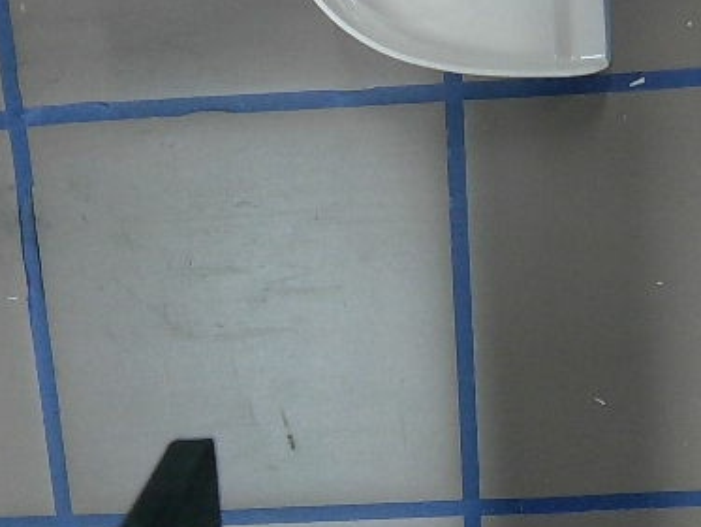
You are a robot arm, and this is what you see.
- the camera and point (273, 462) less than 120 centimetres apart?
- yes
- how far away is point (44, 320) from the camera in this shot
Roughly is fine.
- ~51 centimetres
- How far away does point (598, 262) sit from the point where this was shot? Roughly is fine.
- ~47 centimetres
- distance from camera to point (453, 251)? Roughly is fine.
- ~48 centimetres
